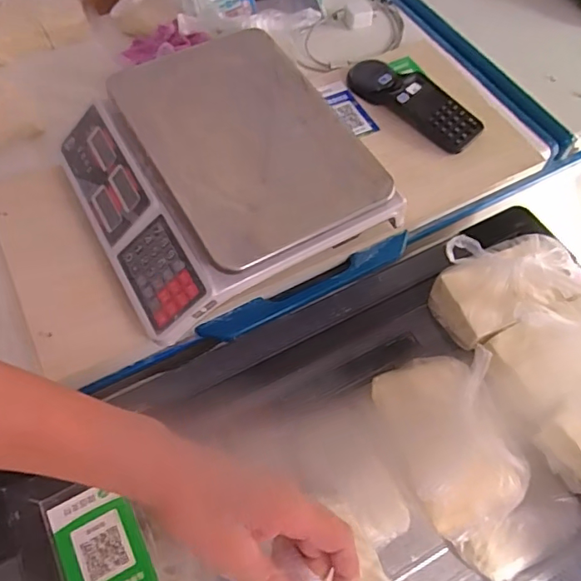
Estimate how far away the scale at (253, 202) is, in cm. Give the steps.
Edges: (112, 268), (359, 139)
True span: about 34.1 cm
Span in the image = sqrt((359 - 112)^2 + (268 - 139)^2) = 279 px
Focal length: about 520 px
Distance from the camera = focal length * true span / span in the image = 520 * 34.1 / 279 = 63.6 cm
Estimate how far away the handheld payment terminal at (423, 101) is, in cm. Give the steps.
Edges: (357, 63), (475, 138)
True span: about 20.6 cm
Span in the image = sqrt((475 - 357)^2 + (138 - 63)^2) = 140 px
Distance from the camera = focal length * true span / span in the image = 520 * 20.6 / 140 = 76.5 cm
